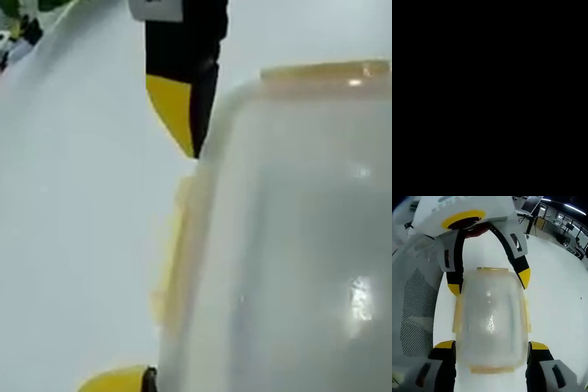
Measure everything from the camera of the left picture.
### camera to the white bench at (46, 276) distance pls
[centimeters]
29.4 centimeters

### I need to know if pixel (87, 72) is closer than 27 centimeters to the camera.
no

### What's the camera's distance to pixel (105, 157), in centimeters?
31.4 centimeters

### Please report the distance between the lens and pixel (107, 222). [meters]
0.275 meters

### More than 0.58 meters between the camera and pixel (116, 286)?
no

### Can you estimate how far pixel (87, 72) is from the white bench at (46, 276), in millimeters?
279 millimeters

